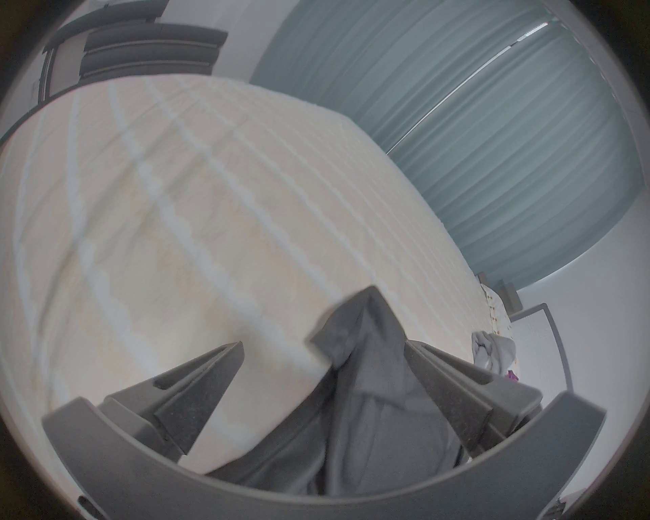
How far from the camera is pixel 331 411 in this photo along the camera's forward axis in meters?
0.113

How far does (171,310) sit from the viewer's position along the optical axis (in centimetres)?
9.2

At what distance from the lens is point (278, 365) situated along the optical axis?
119 millimetres

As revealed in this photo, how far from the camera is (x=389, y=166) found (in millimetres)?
765

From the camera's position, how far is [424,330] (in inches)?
10.14

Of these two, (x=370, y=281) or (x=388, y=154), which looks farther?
(x=388, y=154)

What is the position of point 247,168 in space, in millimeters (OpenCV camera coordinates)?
(-95, -114, 192)

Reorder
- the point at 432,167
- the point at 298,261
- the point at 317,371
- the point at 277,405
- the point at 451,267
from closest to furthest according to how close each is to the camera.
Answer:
1. the point at 277,405
2. the point at 317,371
3. the point at 298,261
4. the point at 451,267
5. the point at 432,167

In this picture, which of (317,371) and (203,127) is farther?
(203,127)

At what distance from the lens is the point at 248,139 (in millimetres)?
222

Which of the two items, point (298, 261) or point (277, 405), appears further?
point (298, 261)

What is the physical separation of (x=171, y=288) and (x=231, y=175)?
13.9cm

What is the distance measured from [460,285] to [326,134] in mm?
699

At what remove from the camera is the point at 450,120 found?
815 mm

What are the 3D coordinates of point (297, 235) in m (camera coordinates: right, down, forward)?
(-0.029, -0.027, 0.190)

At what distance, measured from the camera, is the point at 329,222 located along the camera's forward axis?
235 millimetres

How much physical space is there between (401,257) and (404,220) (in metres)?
0.171

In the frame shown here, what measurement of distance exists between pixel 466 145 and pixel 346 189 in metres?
1.252

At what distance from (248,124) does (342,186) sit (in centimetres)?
20.5

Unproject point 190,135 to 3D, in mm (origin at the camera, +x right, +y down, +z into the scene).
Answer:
(-171, -159, 159)

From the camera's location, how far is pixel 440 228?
2.631 ft

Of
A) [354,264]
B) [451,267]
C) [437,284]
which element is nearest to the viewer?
[354,264]

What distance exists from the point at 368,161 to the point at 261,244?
546 millimetres
